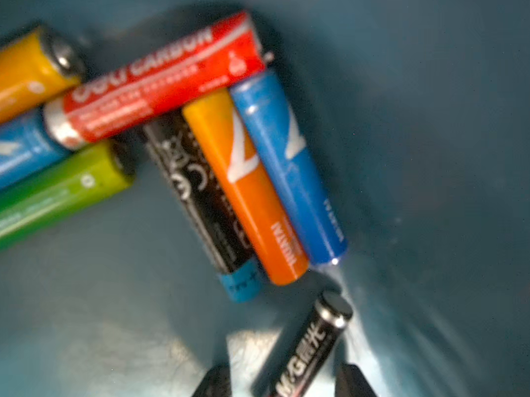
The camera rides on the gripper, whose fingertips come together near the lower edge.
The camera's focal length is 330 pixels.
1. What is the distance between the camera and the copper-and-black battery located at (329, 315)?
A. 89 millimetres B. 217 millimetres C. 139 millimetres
A. 89 millimetres
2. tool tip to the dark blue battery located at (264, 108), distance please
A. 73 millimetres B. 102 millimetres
A. 73 millimetres
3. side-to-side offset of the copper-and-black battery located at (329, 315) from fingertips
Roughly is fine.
Right 11 millimetres
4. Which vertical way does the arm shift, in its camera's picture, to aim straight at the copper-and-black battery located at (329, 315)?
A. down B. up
B. up
